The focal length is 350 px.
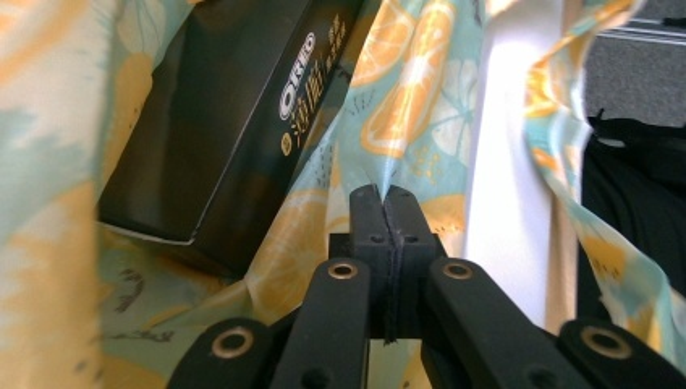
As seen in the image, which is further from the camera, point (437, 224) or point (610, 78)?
point (610, 78)

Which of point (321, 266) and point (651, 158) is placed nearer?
point (321, 266)

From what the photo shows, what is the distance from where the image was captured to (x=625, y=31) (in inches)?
40.22

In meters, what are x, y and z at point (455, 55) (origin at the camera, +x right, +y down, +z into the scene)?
(0.048, -0.060, 0.151)

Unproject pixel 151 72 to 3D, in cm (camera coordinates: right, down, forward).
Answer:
(-7.1, -4.5, 12.9)

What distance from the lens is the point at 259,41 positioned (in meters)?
0.137

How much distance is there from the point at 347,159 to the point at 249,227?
4.3 centimetres

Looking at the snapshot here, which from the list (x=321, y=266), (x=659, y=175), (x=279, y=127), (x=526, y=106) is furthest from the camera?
(x=659, y=175)

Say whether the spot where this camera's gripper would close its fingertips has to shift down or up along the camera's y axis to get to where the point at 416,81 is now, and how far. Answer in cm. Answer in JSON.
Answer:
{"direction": "up", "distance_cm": 4.4}

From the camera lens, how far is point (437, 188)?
0.432ft

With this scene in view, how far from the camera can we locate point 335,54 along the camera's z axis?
0.601 feet

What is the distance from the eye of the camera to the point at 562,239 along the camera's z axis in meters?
0.151

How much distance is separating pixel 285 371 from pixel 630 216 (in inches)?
10.86

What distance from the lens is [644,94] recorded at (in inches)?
37.07

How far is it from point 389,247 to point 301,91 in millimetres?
100

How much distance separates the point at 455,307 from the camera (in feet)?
0.201

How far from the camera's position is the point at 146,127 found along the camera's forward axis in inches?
4.85

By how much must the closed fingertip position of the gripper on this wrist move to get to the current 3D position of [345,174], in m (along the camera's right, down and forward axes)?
(-0.009, -0.014, 0.005)

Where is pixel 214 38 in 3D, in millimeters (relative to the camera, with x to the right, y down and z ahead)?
(-51, -62, 139)

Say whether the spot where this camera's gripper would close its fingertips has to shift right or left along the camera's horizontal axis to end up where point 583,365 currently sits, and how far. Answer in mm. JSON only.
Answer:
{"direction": "right", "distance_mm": 26}

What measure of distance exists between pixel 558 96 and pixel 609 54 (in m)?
1.108

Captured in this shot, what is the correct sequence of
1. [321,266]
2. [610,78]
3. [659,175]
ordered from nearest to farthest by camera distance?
1. [321,266]
2. [659,175]
3. [610,78]

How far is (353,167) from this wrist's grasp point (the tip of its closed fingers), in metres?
0.018

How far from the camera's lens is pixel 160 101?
0.128 m

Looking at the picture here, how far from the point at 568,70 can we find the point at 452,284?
16.6 cm

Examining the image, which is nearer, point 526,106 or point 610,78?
point 526,106

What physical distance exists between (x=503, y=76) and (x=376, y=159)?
0.114 m
